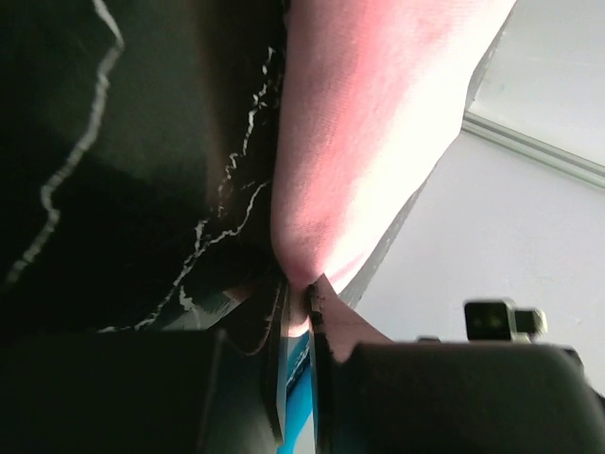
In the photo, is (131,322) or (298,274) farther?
(298,274)

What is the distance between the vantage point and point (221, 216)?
9.7cm

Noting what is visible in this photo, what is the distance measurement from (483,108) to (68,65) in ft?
2.514

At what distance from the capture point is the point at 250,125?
8.8cm

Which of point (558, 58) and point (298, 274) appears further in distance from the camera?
point (558, 58)

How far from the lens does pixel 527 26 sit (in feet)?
1.647

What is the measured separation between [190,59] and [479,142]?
2.510 ft

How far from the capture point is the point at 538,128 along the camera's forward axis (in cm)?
65.1

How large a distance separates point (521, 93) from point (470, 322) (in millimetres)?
450

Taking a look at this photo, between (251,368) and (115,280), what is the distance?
0.118 feet

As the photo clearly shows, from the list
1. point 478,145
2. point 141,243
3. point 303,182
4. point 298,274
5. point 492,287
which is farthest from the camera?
point 478,145

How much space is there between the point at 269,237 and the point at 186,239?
1.90 inches

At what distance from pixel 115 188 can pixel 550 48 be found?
25.06 inches

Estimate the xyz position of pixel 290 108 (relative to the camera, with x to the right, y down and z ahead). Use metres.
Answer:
(-0.003, -0.029, 0.088)

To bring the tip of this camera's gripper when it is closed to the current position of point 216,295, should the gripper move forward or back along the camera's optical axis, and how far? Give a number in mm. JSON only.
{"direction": "back", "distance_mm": 32}

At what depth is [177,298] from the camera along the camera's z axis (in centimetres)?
9.8

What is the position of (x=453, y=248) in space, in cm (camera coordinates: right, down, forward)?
(27.3, 3.3, 67.2)

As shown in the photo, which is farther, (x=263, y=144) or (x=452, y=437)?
(x=263, y=144)

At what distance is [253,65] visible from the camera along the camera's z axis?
0.078 metres

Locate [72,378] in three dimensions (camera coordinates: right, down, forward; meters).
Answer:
(-0.020, 0.013, 0.032)

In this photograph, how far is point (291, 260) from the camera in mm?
118

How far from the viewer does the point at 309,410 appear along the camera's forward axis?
43.7cm

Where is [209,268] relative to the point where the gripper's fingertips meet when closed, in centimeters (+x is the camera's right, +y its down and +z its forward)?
(-2.5, -0.9, -4.4)

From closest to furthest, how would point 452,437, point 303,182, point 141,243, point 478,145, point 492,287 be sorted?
1. point 452,437
2. point 141,243
3. point 303,182
4. point 492,287
5. point 478,145

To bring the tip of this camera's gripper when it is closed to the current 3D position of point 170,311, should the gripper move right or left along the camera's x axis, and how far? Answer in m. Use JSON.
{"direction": "left", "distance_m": 0.034}

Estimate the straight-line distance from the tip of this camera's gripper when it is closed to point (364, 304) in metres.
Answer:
0.540

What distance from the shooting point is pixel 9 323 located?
0.187ft
